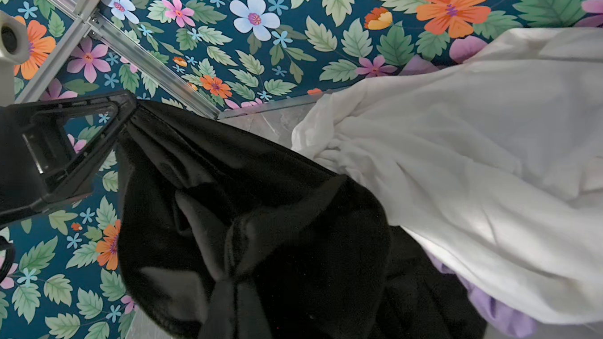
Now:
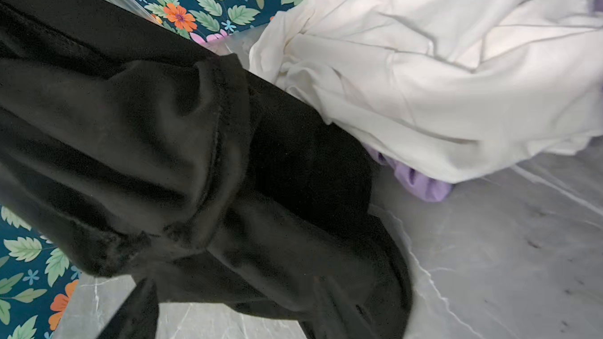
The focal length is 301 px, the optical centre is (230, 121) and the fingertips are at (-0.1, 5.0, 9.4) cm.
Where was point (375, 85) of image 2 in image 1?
[450, 193]
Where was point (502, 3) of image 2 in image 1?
out of view
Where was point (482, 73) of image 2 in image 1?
[584, 208]
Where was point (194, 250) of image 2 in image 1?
out of view
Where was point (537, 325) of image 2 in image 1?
out of view
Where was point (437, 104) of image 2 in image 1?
[526, 230]
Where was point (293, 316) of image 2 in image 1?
out of view
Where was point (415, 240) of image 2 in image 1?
out of view
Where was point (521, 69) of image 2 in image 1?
out of view
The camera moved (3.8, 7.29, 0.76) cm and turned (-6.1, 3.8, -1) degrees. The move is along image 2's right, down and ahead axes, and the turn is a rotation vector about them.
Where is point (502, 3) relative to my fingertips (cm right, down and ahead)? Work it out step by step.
Match in image 1: out of view, so can't triangulate
Depth: about 20.4 cm
Right of the camera: about 18.4 cm
Down from the camera: about -7.5 cm
Offset = (right, down, depth) - fingertips = (18.4, -7.5, 20.4) - (-0.1, 5.0, 9.4) = (18.5, -12.5, 11.0) cm
Would closing now pinch that exact spot? no
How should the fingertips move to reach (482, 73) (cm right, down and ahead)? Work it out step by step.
Match in image 1: (584, 208)
Lens distortion: small
With the camera's turn undone = (584, 208) rotated by (6.1, -3.8, 1) degrees = (531, 175)
Disparity in y = 175 - 73 = 102 px
Pixels from centre = 175 - 121 = 54 px
Depth = (focal length * move down - pixels from centre * move ahead) / disparity = (301 * 7.29 - 54 * 0.76) / 102 = (2194.29 - 41.04) / 102 = 2153.25 / 102 = 21.1 cm
Right of the camera: about 17.6 cm
Down from the camera: about -3.2 cm
Offset = (right, down, depth) - fingertips = (17.6, -3.2, 21.1) - (-0.1, 5.0, 9.4) = (17.7, -8.2, 11.7) cm
Would closing now pinch that exact spot? no
